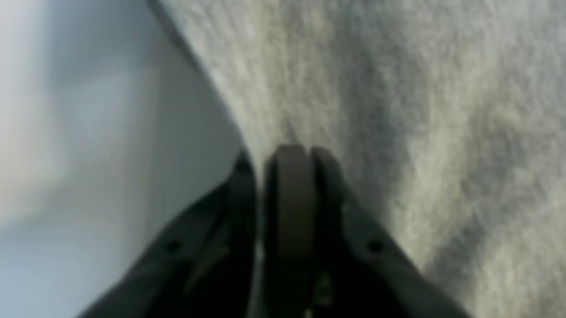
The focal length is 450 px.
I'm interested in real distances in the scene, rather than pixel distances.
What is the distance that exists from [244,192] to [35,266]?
65 mm

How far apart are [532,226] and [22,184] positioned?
147 mm

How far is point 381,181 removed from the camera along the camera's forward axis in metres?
0.130

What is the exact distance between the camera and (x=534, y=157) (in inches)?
5.51

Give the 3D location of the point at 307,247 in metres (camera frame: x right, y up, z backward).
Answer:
(0.005, -0.018, -0.091)

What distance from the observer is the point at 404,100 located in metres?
0.134

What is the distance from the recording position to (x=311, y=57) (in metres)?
0.138

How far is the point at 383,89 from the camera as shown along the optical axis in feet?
0.442

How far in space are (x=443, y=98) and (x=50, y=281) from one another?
122 millimetres

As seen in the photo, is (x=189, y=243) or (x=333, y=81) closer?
(x=189, y=243)

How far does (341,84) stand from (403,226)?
45 millimetres

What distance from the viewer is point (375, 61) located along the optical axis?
0.447ft

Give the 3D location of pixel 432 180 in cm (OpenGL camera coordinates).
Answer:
(4.4, -0.7, -13.2)

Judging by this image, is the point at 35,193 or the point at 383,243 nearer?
the point at 383,243

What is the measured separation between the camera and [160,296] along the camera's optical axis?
0.227ft

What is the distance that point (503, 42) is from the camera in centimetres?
14.6

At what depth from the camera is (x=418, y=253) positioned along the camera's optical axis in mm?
129

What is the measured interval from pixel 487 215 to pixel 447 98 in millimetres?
37

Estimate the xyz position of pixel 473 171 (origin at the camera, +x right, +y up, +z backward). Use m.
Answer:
(0.058, -0.004, -0.137)

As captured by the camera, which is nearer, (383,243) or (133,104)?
(383,243)

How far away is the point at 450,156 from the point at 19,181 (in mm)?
122
